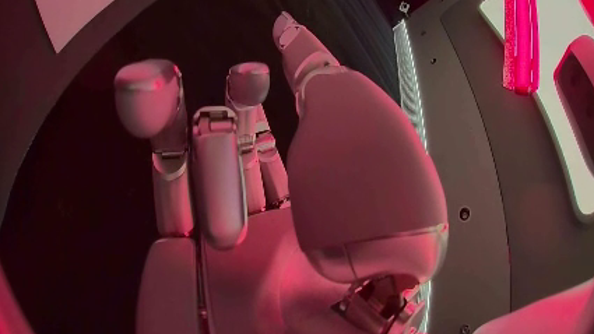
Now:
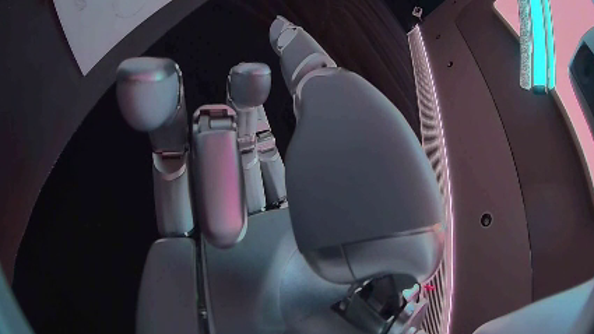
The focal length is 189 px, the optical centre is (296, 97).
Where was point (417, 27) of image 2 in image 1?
[403, 22]
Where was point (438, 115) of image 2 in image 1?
[420, 110]
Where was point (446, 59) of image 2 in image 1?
[430, 55]
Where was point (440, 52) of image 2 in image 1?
[425, 48]
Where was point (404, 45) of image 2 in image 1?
[389, 39]
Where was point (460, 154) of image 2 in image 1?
[440, 148]
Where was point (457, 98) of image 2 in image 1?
[439, 94]
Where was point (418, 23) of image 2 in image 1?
[404, 18]
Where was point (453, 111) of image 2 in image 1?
[435, 106]
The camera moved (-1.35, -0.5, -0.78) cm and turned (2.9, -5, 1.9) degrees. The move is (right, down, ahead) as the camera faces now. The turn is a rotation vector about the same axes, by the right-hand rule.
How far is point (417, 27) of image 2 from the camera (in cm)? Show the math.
In image 1: (403, 22)
Lens distortion: too large to triangulate
Depth by eye ≈ 228.5 cm
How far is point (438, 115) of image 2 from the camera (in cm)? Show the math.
In image 1: (420, 110)
Lens distortion: too large to triangulate
Depth by eye ≈ 139.7 cm
